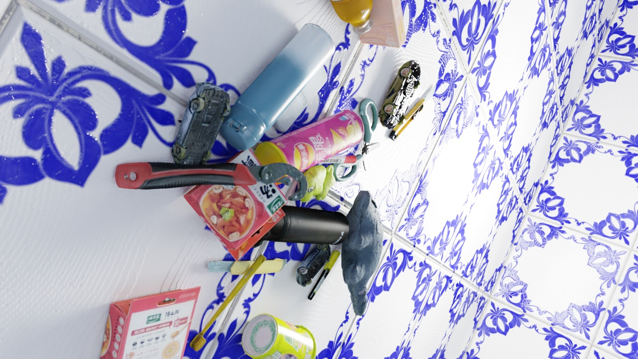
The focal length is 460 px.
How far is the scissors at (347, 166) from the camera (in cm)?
94.0
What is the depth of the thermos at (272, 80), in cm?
68.1
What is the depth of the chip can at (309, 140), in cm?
78.4
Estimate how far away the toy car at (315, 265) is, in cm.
94.2
